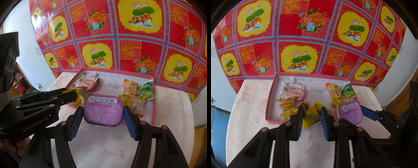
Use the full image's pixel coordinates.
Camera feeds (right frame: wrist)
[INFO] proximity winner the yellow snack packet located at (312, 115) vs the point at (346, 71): The yellow snack packet located at (312, 115)
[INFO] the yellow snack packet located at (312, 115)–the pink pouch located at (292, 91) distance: 4.5 inches
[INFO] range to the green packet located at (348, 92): 10.2 inches
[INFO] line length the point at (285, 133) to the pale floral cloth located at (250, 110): 7.7 inches
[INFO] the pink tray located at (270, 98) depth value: 7.7 inches
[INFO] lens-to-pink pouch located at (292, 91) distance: 8.4 inches
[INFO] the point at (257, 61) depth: 8.2 inches
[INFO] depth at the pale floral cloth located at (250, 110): 7.0 inches
